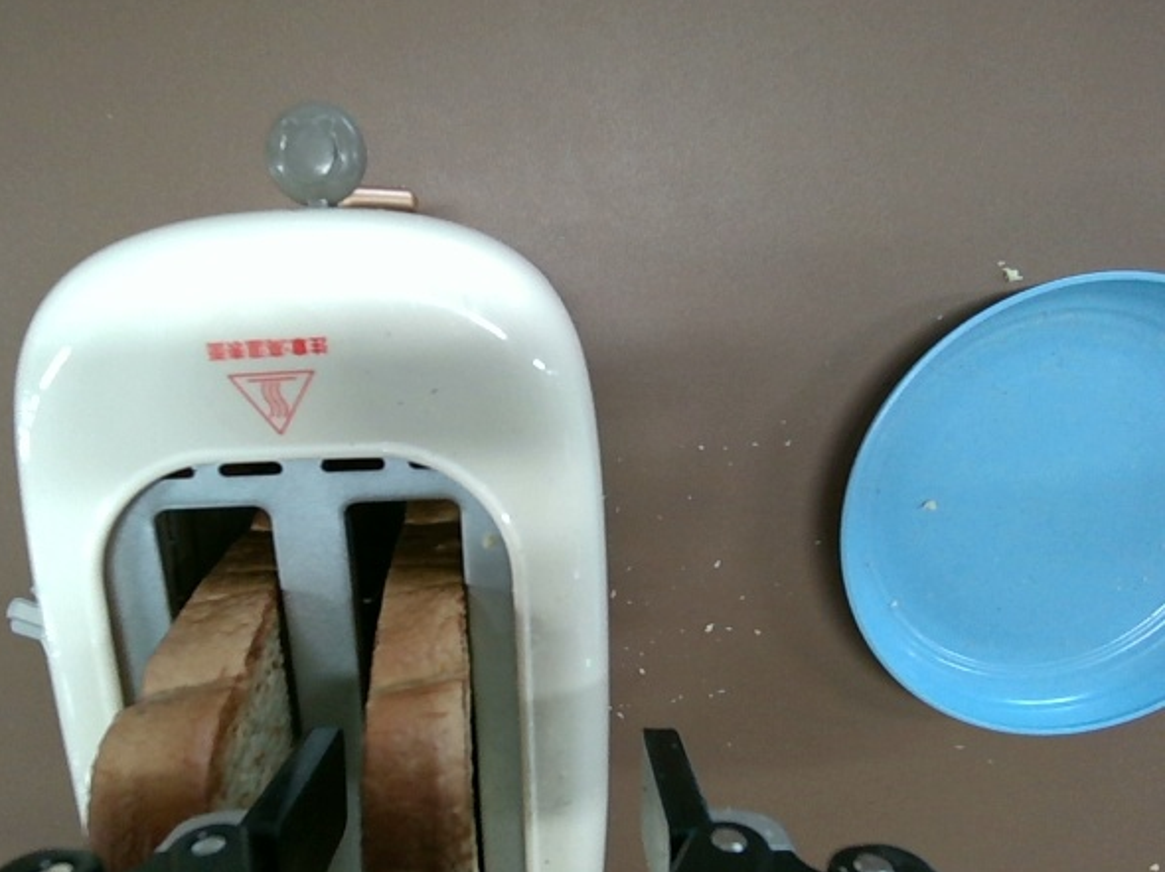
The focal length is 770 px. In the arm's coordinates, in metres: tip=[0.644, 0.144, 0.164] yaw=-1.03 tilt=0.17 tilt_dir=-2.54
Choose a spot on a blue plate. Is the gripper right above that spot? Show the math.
Blue plate: at (1004, 525)
Going straight down, the gripper lands at: (491, 763)
Error right in the picture ≈ 0.214 m
Error up in the picture ≈ -0.007 m (measured in the arm's xy plane; from this camera angle, the point appears above the landing spot)
Picture right, in the arm's axes = (cos(yaw), sin(yaw)) = (cos(-1.03), sin(-1.03)) = (0.515, -0.857)
Picture up, in the arm's axes = (-sin(yaw), cos(yaw)) = (0.857, 0.515)
Move = error right × picture right + error up × picture up = 0.214 × (0.515, -0.857) + (-0.007) × (0.857, 0.515) = (0.104, -0.187) m
Target = tip + move = (0.644, 0.144) + (0.104, -0.187) = (0.748, -0.043) m
Distance to move = √(0.104² + (-0.187)²) = 0.214 m
Lined up (within 0.02 m)? 0.214 ≥ 0.02, so no
